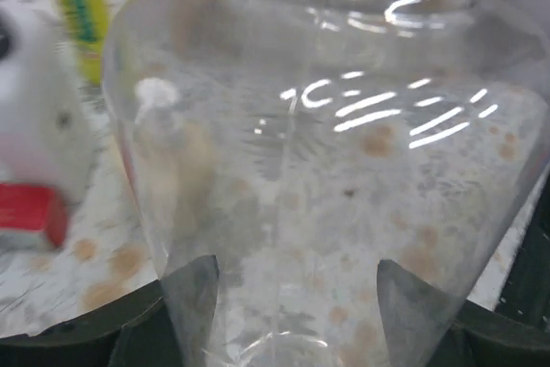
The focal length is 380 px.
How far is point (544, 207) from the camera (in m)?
0.51
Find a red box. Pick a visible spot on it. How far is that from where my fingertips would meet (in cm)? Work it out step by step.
Where the fingertips would meet: pixel (297, 260), depth: about 14.9 cm
Red box: pixel (33, 210), depth: about 30.6 cm
Ahead = object depth - fingertip depth = 30.6 - 14.9 = 15.7 cm
Right of the fingertips: about -21.8 cm
Down from the fingertips: about -2.1 cm
Distance = sqrt(ahead^2 + right^2 + down^2) = sqrt(15.7^2 + (-21.8)^2 + (-2.1)^2) = 26.9 cm
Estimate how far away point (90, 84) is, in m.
0.41
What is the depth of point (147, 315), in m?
0.09
